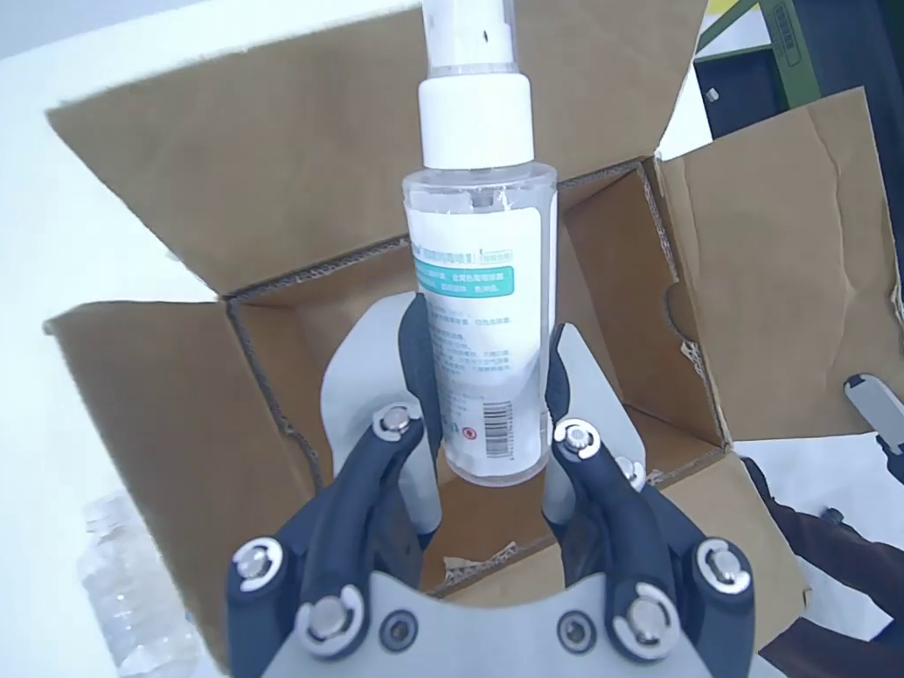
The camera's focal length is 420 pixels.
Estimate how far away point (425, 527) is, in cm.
9.8
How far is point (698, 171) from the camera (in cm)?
29.5
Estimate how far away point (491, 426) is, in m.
0.124
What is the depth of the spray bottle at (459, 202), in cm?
10.3
